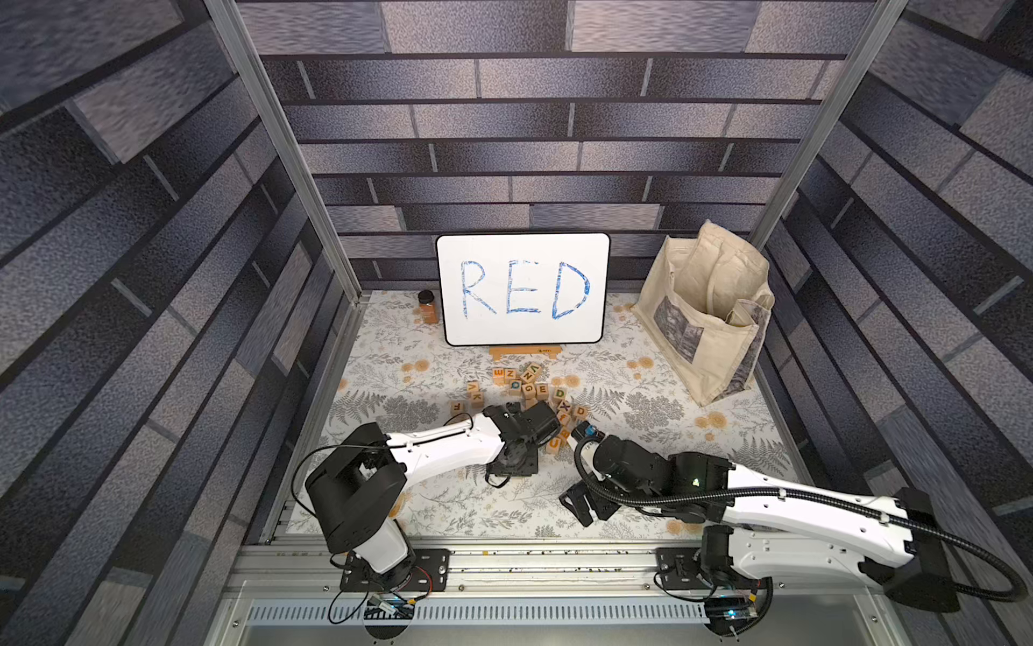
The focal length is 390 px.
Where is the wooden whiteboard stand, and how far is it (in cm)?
(496, 351), 105.8 cm
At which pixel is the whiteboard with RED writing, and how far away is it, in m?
(496, 289), 0.979 m
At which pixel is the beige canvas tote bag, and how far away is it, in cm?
(703, 301), 105.4 cm
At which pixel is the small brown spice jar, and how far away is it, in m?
(428, 308), 1.101 m
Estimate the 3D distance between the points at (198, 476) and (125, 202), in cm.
44.8
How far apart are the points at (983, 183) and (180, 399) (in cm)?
126.6
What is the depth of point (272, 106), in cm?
82.1
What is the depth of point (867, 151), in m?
0.766
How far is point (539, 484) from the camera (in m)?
0.860
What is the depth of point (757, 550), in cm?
60.5
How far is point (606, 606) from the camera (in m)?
0.722
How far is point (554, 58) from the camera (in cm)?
79.4
